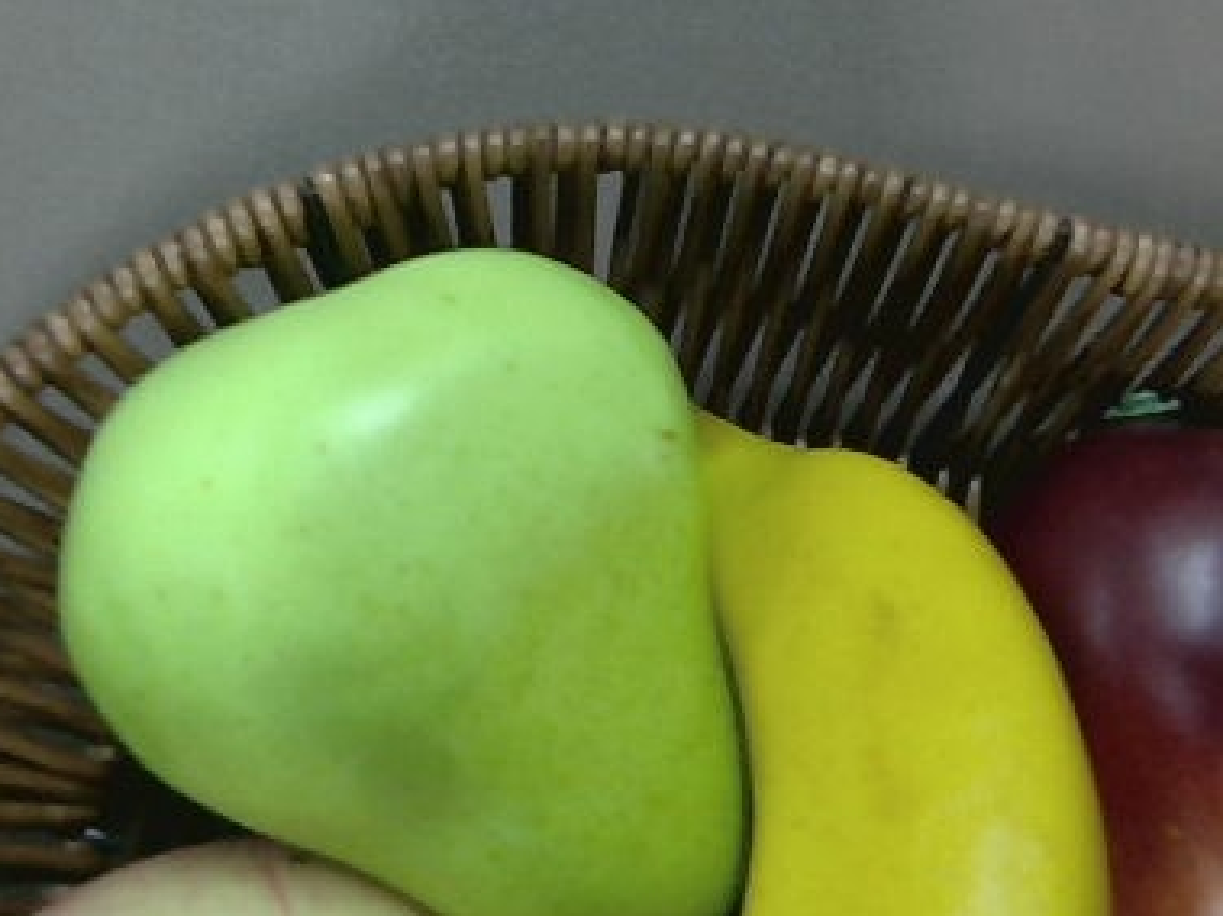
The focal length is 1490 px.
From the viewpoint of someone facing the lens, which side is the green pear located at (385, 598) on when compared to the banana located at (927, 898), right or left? right
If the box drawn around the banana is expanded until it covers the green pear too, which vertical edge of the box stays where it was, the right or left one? right
